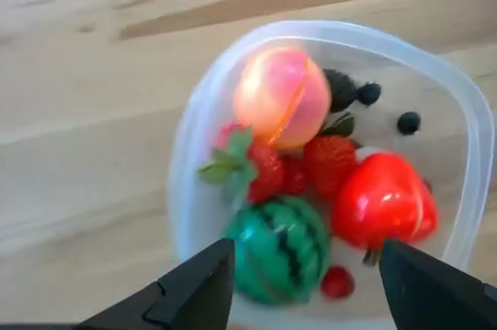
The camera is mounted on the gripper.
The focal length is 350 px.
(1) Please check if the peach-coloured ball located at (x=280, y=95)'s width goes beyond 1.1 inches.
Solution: yes
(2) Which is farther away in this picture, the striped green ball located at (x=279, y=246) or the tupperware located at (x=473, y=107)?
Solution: the tupperware
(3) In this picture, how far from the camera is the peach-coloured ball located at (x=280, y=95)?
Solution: around 6.8 inches
